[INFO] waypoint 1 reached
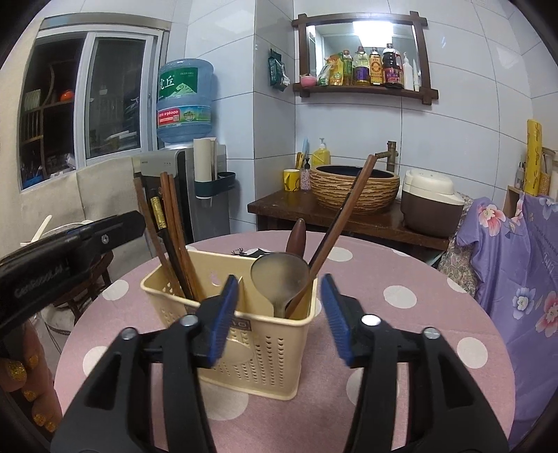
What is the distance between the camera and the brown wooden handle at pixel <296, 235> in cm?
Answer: 17.3 cm.
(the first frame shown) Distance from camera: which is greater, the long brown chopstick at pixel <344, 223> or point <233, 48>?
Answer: Point <233, 48>.
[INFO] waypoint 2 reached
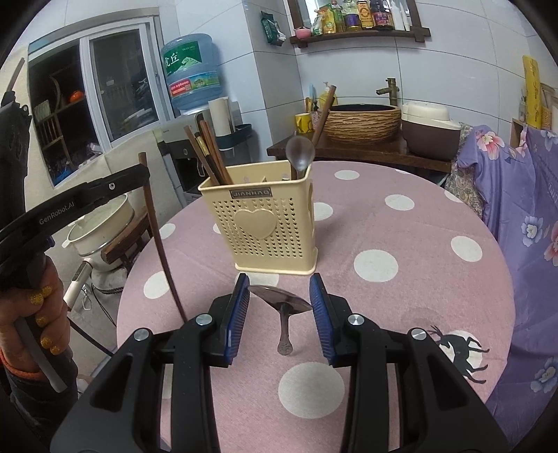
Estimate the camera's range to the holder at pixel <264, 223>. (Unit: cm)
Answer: 27.1 cm.
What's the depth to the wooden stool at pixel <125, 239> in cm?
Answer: 49.2 cm.
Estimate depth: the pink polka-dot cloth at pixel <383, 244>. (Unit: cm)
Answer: 33.5 cm.
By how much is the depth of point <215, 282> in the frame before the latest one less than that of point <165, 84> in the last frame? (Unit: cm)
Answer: 67.9 cm.
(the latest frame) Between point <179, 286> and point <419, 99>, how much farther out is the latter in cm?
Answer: 45.8 cm.
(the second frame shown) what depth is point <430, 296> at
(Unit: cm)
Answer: 23.0 cm.
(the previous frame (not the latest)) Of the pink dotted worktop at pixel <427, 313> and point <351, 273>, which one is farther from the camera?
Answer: Point <351, 273>.
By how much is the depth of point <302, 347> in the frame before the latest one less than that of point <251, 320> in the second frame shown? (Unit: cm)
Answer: 12.3 cm.
